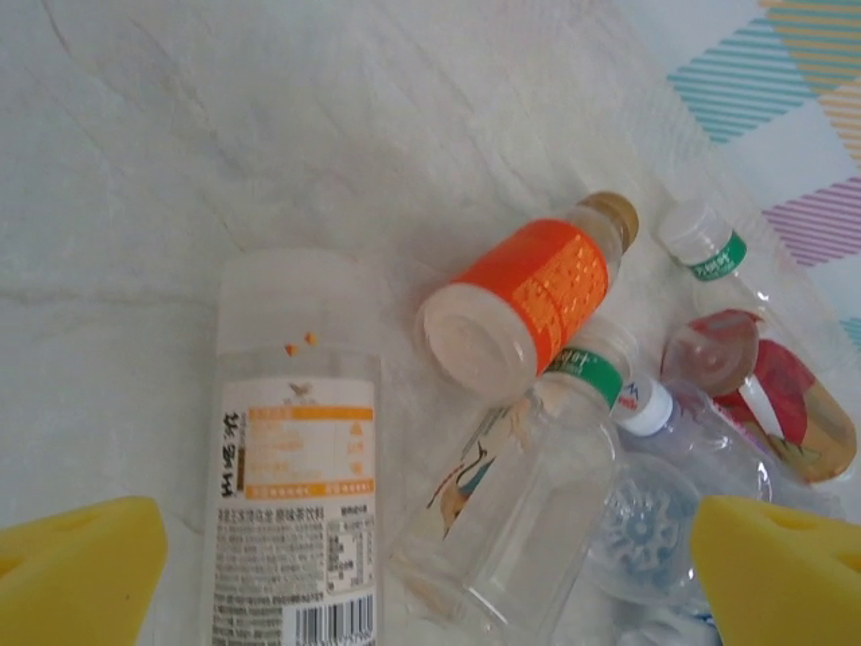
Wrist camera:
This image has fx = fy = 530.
Q: If the orange bottle at pixel (530, 303) should be pushed away from the white-label bottle at pixel (293, 499), do the fingers go on its left or right side in the camera image?
A: left
Q: From the camera's view, to catch the orange bottle at pixel (530, 303) before it topples sideways into the white-label bottle at pixel (293, 499), put the support on its left or right side?
A: left
